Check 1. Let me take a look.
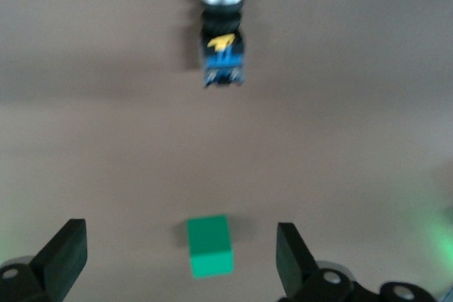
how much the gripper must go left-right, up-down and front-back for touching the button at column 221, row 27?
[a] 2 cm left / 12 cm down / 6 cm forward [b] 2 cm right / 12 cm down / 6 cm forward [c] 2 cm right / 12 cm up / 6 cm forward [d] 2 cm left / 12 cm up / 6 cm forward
[c] 2 cm right / 12 cm up / 6 cm forward
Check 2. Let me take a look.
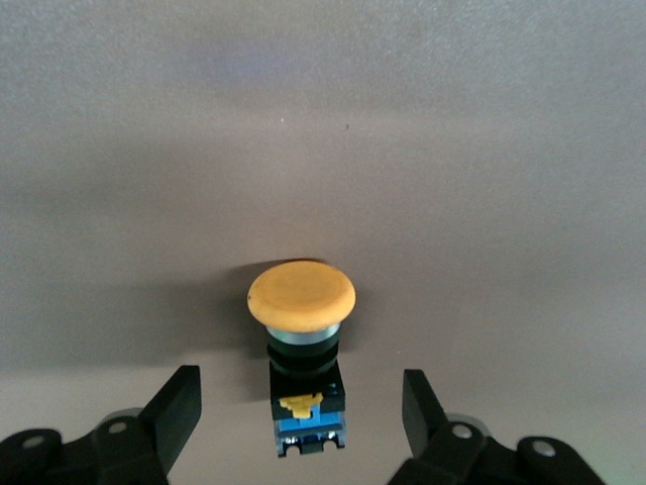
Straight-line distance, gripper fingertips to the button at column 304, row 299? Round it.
5 cm
